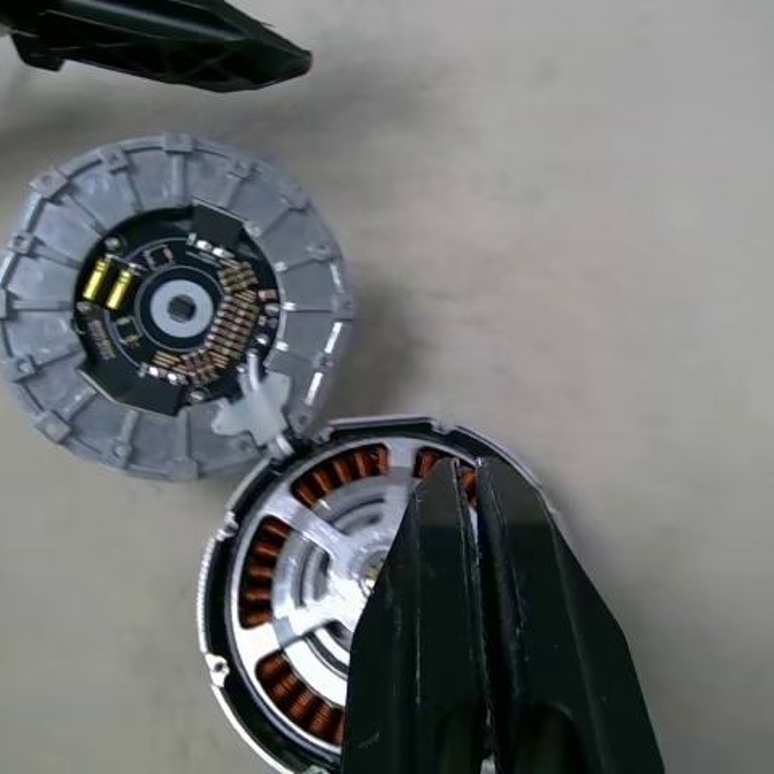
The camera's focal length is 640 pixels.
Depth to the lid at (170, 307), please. Its depth is about 16.0 centimeters.
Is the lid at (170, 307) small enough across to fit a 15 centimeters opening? Yes
